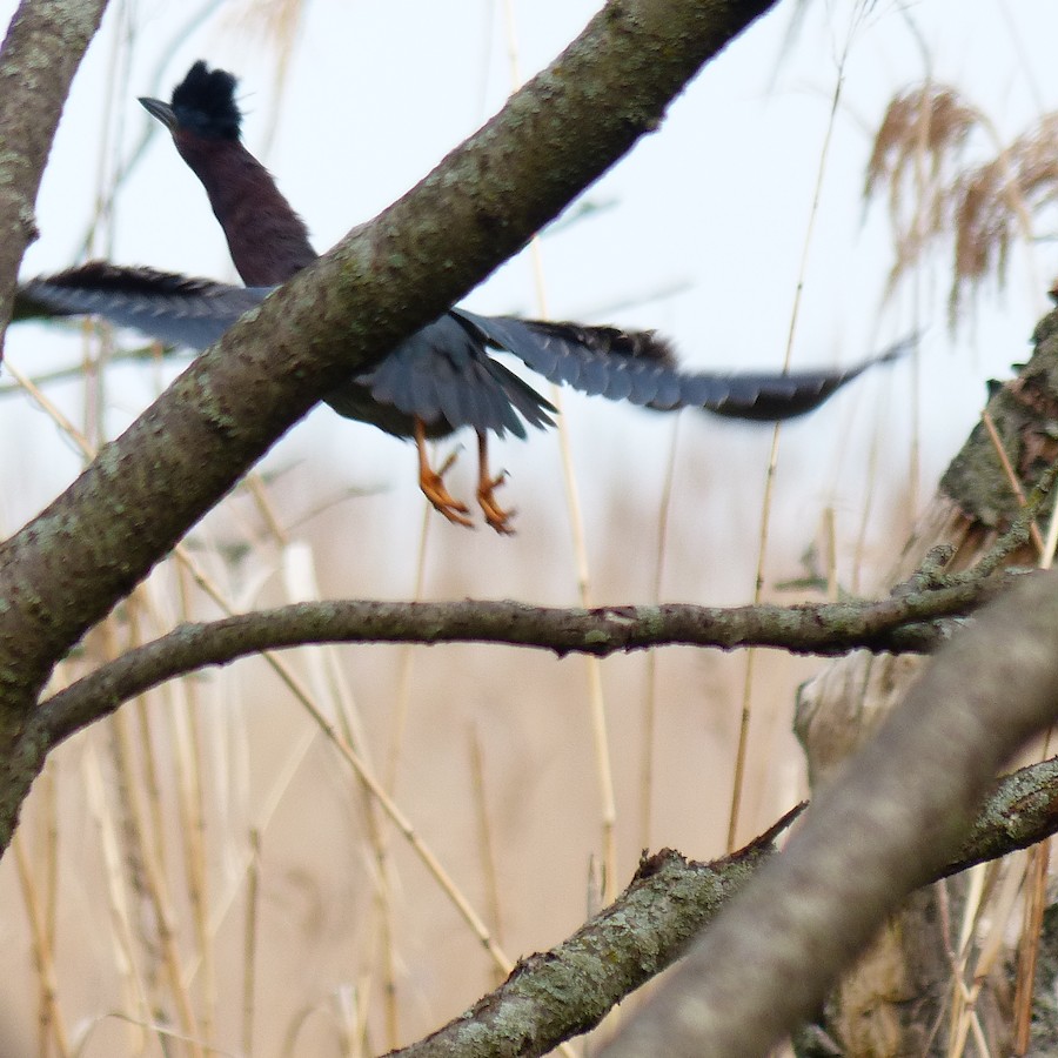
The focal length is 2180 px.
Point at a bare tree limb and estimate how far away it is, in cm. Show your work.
Position in the image: (510, 628)
Endpoints: (38, 712), (1004, 578)
Span in pixels = sqrt((1004 - 38)^2 + (712 - 578)^2) = 975 px
Actual span: about 66.0 cm
Distance = focal length * actual span / span in pixels = 2180 * 66.0 / 975 = 147.6 cm
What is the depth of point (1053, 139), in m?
2.148
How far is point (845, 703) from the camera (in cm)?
219.3
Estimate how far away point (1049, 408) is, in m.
2.133
